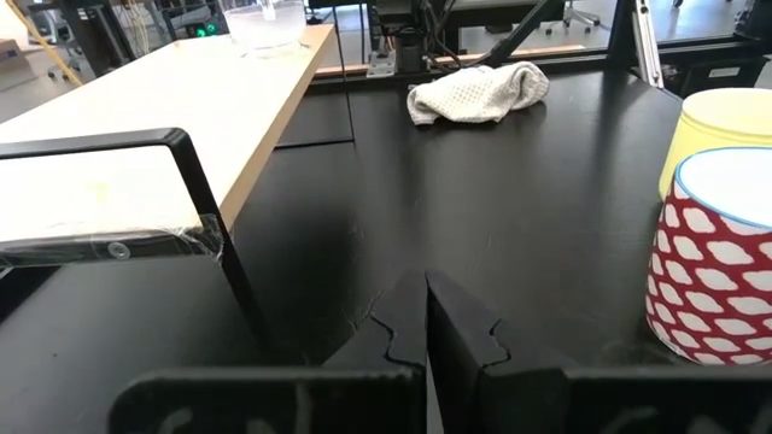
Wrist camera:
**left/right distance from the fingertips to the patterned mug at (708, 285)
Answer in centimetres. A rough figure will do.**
Right 15 centimetres

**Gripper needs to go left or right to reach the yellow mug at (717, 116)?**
Right

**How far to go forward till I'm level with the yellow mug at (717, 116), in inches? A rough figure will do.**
Roughly 9 inches

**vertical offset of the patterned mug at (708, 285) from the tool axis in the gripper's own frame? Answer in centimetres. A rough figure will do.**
Down 4 centimetres

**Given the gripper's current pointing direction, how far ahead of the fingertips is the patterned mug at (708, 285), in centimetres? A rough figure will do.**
Roughly 8 centimetres

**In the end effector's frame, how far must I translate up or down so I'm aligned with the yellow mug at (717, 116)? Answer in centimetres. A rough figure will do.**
Up 3 centimetres

